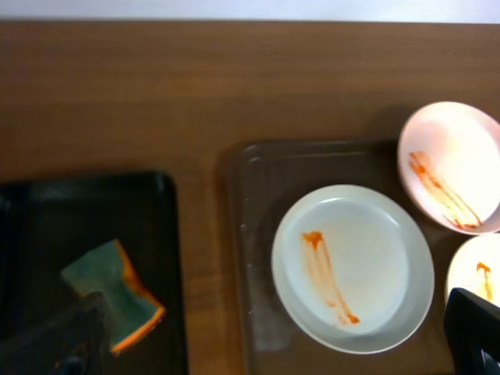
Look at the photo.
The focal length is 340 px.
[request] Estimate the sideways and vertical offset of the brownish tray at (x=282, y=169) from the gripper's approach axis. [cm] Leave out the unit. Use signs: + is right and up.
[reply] 0.4, -9.8
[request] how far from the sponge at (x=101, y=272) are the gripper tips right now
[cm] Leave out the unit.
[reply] 29.2
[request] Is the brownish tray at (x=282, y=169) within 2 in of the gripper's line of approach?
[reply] no
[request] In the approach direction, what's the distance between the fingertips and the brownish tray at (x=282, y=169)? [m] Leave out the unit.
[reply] 0.335
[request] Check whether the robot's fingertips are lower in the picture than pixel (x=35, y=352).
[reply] no
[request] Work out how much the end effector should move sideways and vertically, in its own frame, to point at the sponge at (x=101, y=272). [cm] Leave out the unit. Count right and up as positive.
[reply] -17.2, -14.4
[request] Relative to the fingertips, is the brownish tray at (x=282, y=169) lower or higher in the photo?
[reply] higher
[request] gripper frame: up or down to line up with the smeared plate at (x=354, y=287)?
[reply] down
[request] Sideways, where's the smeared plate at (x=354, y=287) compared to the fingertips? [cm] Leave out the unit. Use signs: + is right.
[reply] 8.7
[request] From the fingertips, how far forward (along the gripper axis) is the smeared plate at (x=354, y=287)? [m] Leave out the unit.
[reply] 0.231
